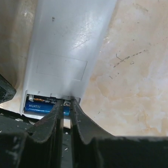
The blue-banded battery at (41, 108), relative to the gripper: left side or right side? Left
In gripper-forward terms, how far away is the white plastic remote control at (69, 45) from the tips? Around 0.6 inches
